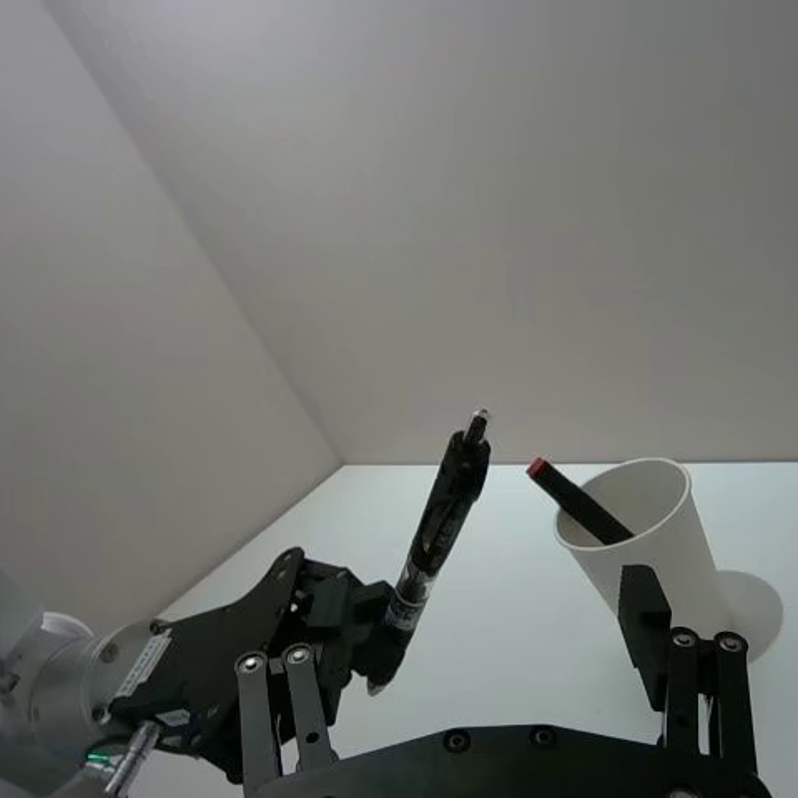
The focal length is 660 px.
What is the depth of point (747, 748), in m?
0.134
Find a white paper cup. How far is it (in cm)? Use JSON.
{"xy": [645, 494], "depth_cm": 42.6}
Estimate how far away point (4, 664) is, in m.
0.277
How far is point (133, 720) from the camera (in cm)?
26.2
